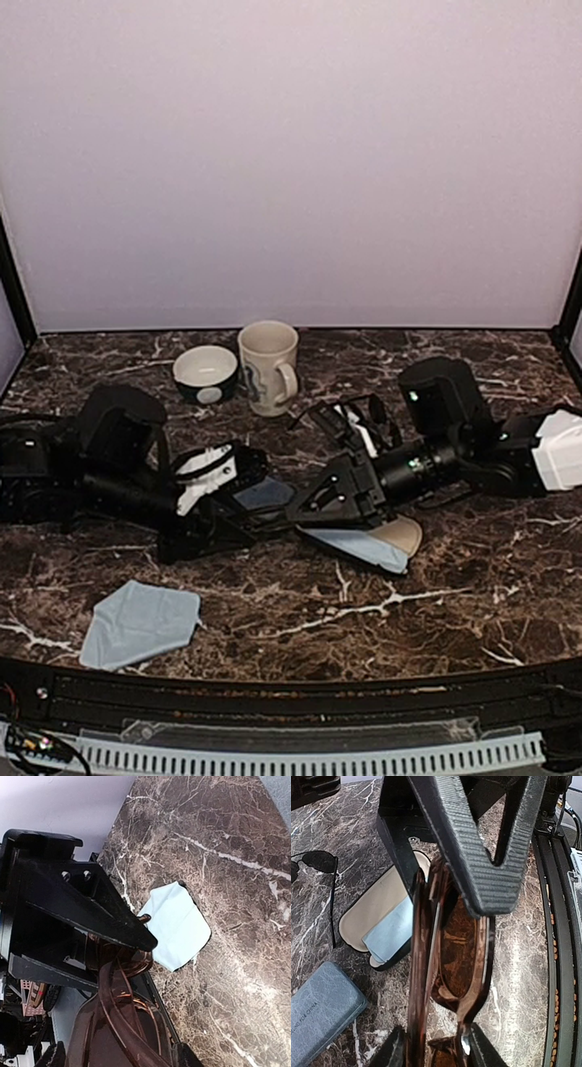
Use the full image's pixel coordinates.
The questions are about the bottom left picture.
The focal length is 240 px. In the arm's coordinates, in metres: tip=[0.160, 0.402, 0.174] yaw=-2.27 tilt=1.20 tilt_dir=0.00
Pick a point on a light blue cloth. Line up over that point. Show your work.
Light blue cloth: pixel (177, 925)
Spot straight below the gripper: (118, 1055)
Offset right in the picture ≈ -0.120 m, ignoring height (the point only appears right of the landing spot because of the viewpoint)
Offset up in the picture ≈ 0.133 m
Picture right, in the arm's axes = (cos(yaw), sin(yaw)) = (cos(-2.27), sin(-2.27)) = (-0.644, -0.765)
Picture up, in the arm's axes = (-sin(yaw), cos(yaw)) = (0.765, -0.644)
Move = offset right × picture right + offset up × picture up = -0.120 × (-0.644, -0.765) + 0.133 × (0.765, -0.644) = (0.179, 0.006) m
New position = tip + move = (0.160, 0.402) + (0.179, 0.006) = (0.339, 0.408) m
Length of the move = √(0.179² + 0.006²) = 0.179 m
Lined up to begin with (within 0.02 m)? 0.179 ≥ 0.02, so no
